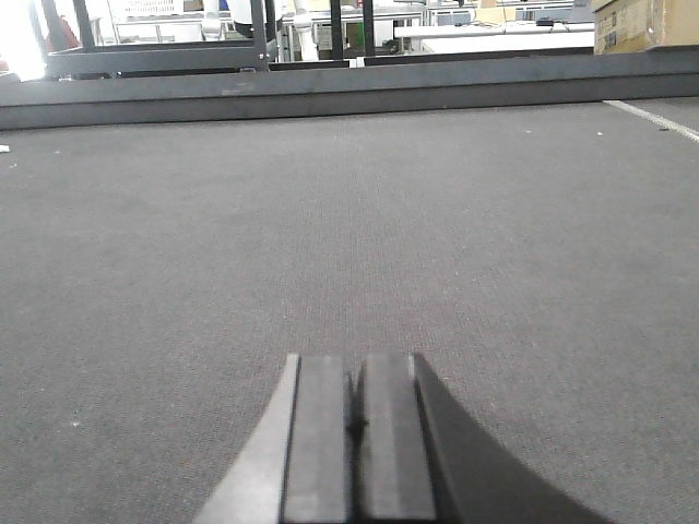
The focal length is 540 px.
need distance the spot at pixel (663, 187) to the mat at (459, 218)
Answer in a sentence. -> It's about 9.1 inches.
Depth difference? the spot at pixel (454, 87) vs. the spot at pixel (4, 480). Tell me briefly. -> Around 27.1 inches, I think.
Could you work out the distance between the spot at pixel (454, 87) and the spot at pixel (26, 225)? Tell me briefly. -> Roughly 27.6 inches.
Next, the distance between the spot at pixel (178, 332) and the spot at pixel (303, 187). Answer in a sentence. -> I'd say 11.9 inches.
